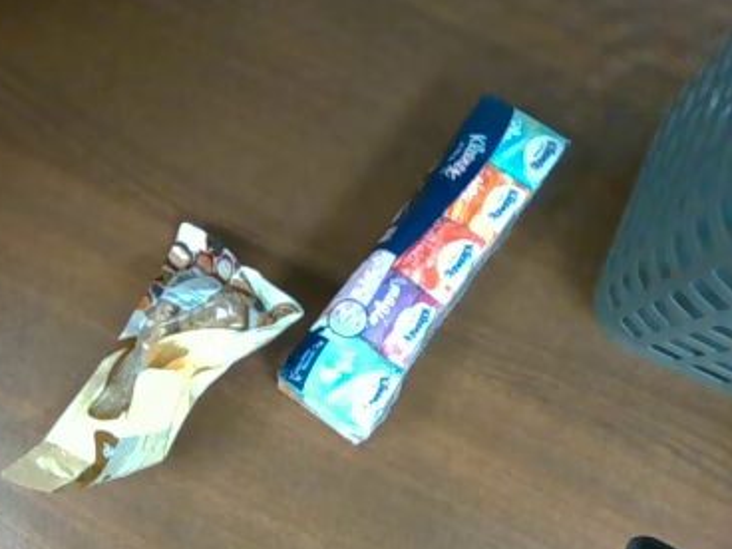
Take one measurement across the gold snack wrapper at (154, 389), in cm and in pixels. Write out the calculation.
True size ~ 17.6 cm
Edges: (86, 484), (243, 267)
Size in the image = sqrt((243 - 86)**2 + (484 - 267)**2) = 268 px
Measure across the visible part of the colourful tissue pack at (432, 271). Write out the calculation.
True size ~ 6.7 cm
Edges: (384, 235), (462, 293)
Size in the image = sqrt((462 - 384)**2 + (293 - 235)**2) = 97 px
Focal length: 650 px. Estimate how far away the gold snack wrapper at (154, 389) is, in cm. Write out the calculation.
Depth = focal length * true size / size in the image = 650 * 17.6 / 268 = 42.7 cm
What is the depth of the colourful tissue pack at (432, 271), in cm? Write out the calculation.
Depth = focal length * true size / size in the image = 650 * 6.7 / 97 = 44.9 cm
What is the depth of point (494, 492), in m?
0.466
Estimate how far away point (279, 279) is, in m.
0.495
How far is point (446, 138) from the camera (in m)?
0.528
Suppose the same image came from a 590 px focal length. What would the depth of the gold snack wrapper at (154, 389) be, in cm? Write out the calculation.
Depth = focal length * true size / size in the image = 590 * 17.6 / 268 = 38.7 cm
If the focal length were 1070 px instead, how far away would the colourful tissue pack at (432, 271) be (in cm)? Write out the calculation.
Depth = focal length * true size / size in the image = 1070 * 6.7 / 97 = 73.9 cm
